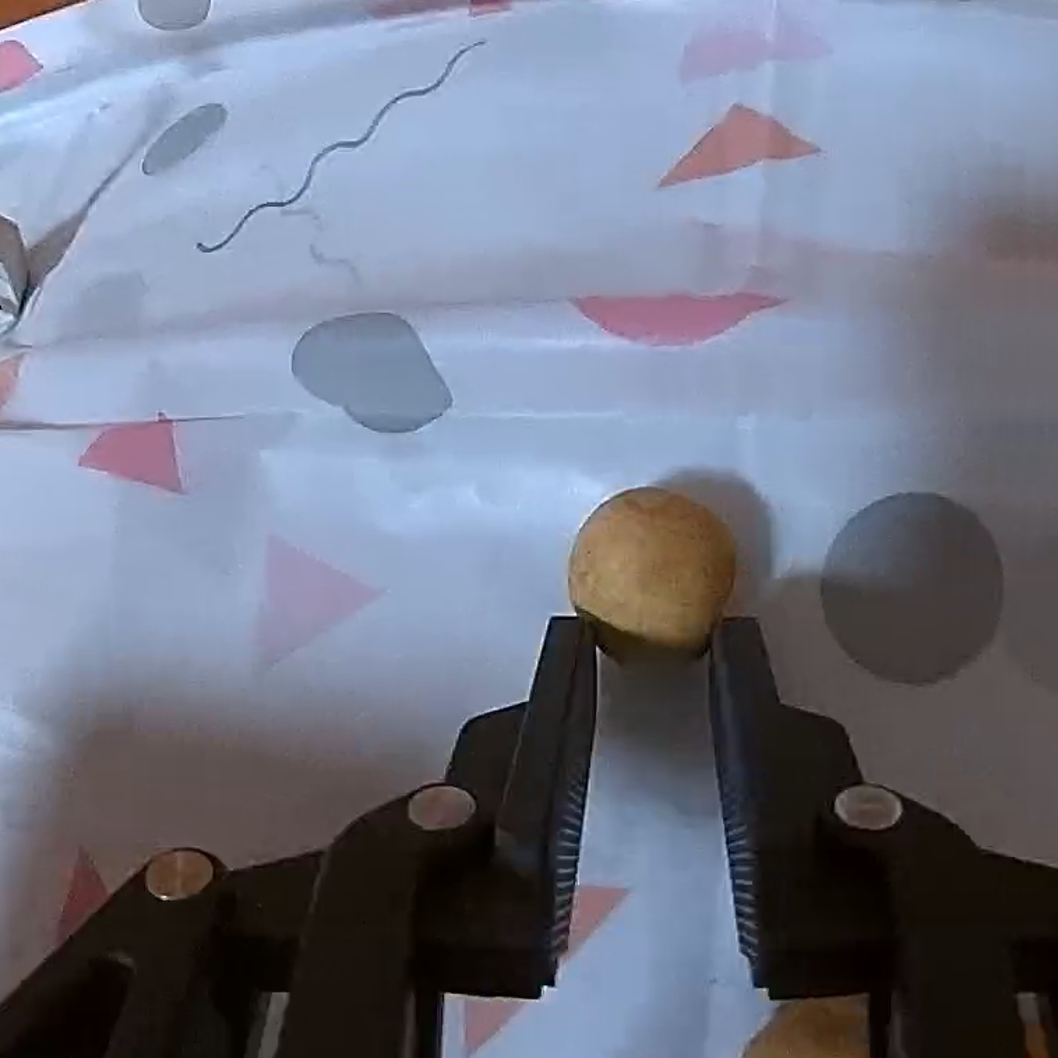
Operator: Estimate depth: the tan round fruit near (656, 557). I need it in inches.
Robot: 4.9 in
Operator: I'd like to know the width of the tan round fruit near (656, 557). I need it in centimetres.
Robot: 2.5 cm
